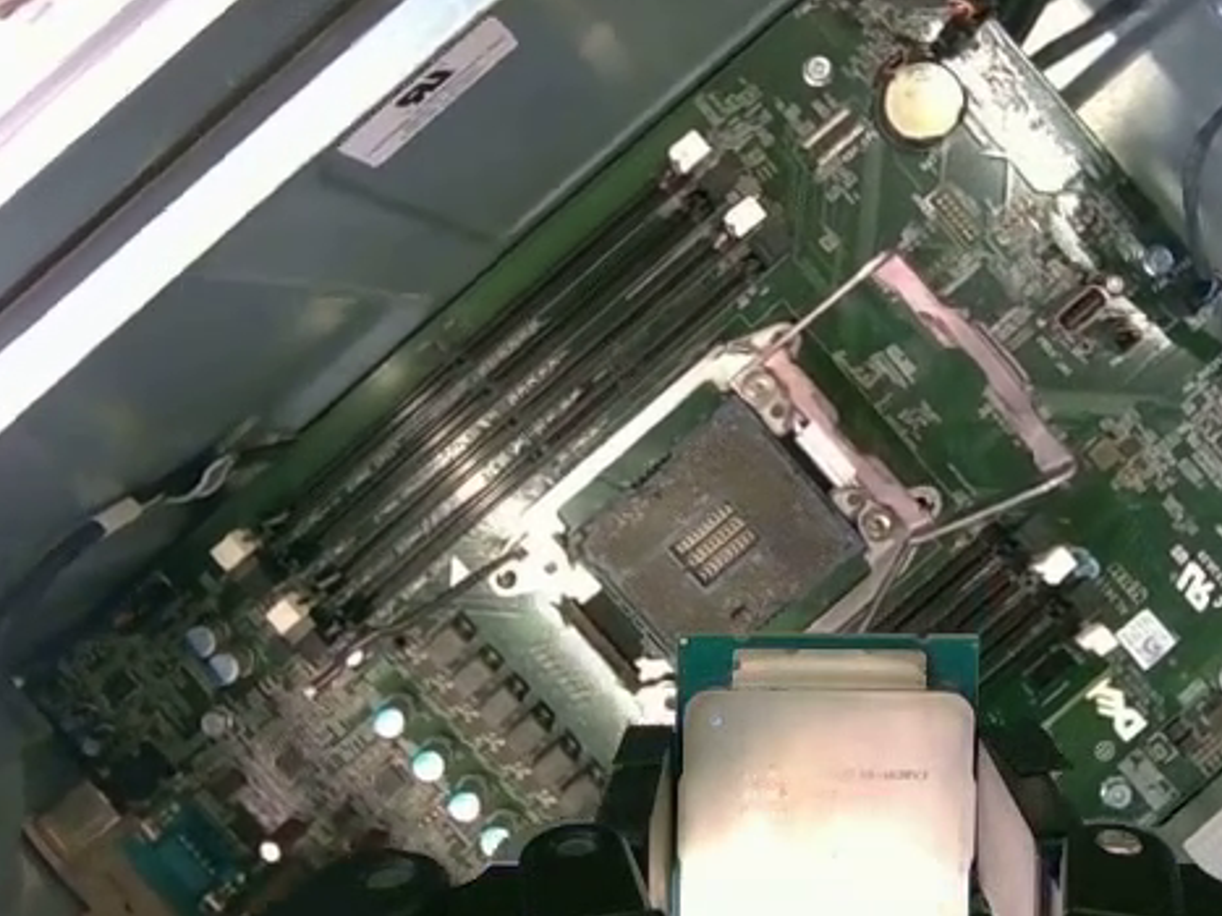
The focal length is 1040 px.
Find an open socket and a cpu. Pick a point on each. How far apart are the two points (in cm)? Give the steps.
Open socket: pixel (710, 537), depth ≈ 26.6 cm
Cpu: pixel (828, 807), depth ≈ 15.0 cm
Offset in the image plane ≈ 3.1 cm
Depth offset = 26.6 − 15.0 = 11.6 cm
Total distance = √(offset in the image plane² + depth offset²) = √(3.1² + 11.6²) = 12.0 cm
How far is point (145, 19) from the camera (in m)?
0.28
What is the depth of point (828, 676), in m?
0.15
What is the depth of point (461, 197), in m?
0.21
